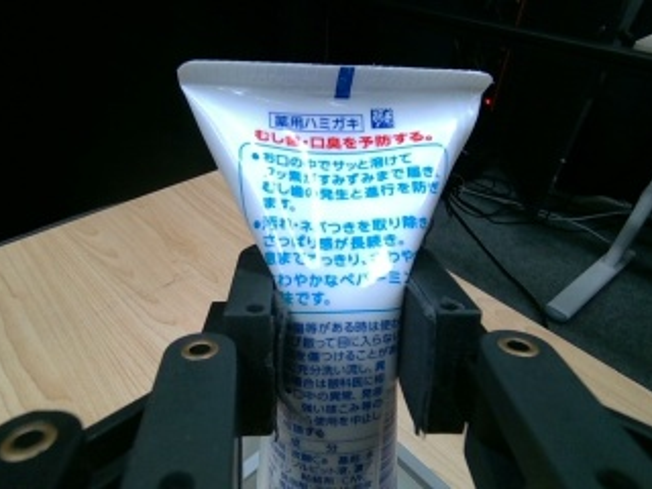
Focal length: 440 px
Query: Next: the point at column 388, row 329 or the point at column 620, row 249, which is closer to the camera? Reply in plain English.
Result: Between the point at column 388, row 329 and the point at column 620, row 249, the lens is nearest to the point at column 388, row 329.
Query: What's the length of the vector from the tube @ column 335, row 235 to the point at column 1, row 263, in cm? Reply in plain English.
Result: A string stretched from the tube @ column 335, row 235 to the point at column 1, row 263 would measure 45.7cm.
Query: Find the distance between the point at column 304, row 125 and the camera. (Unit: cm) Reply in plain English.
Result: The distance from the camera to the point at column 304, row 125 is 8.3cm.
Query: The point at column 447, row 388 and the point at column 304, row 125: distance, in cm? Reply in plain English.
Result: The segment joining the point at column 447, row 388 and the point at column 304, row 125 has a length of 5.4cm.
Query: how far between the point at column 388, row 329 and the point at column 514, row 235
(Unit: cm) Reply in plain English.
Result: The 3D distance between the point at column 388, row 329 and the point at column 514, row 235 comes to 181.8cm.
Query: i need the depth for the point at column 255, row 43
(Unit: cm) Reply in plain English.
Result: From the viewpoint of this photo, the point at column 255, row 43 is 100.2cm away.
